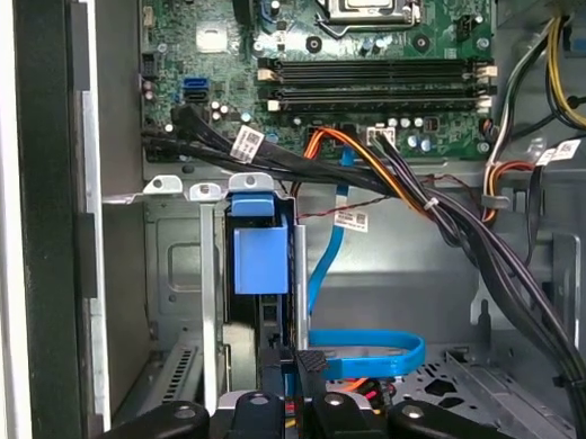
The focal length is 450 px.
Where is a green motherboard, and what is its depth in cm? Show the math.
Pixel: (354, 27)
Edges: (142, 41), (490, 41)
Apparent span = 490 - 142 = 348 px
Physical span ≈ 24.3 cm
Depth = focal length × physical span / apparent span = 450 × 24.3 / 348 = 31.4 cm
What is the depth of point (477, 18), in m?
0.304
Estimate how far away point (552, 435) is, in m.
0.222
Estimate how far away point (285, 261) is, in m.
0.177
